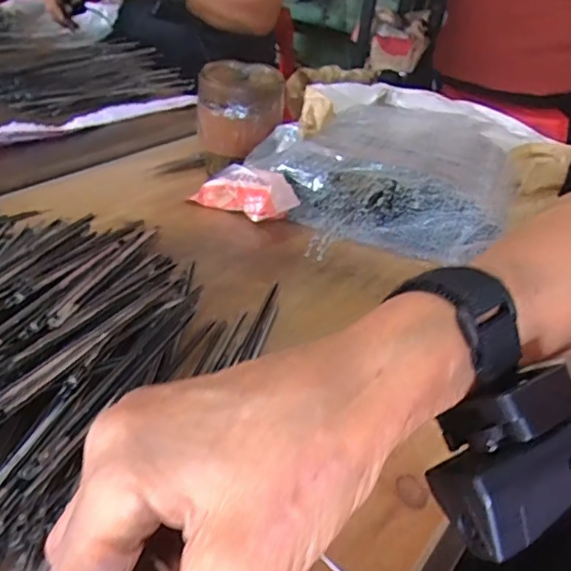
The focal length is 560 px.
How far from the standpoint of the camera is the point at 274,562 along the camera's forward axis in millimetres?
138

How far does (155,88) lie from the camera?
0.82 metres

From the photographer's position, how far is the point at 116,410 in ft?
0.52

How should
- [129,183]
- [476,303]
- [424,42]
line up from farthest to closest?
[424,42], [129,183], [476,303]

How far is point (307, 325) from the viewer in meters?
0.42

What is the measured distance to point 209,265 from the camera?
0.47 meters

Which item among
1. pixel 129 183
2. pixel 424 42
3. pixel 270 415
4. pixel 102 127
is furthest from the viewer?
pixel 424 42

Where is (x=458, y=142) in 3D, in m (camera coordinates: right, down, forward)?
(0.185, -0.154, 0.594)

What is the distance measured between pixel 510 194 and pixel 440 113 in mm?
172

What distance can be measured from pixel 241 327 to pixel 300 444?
25.8cm

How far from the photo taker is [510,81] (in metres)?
1.80

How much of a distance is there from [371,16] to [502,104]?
1367 mm

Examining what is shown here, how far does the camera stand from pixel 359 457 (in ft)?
0.49

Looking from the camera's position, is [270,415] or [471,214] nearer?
[270,415]

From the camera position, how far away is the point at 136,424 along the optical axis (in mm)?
153

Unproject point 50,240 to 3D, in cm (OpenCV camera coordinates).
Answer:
(-16.9, -3.2, 39.8)

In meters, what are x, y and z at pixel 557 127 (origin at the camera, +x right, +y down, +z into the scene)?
(0.749, -0.435, 1.532)

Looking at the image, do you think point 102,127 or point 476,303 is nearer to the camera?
point 476,303

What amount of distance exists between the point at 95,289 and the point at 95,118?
0.37 metres

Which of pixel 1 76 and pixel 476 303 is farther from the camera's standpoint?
pixel 1 76

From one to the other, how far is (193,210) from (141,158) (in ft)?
0.44

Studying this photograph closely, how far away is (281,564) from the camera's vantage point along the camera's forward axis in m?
0.14

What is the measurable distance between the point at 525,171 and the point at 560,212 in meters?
0.42
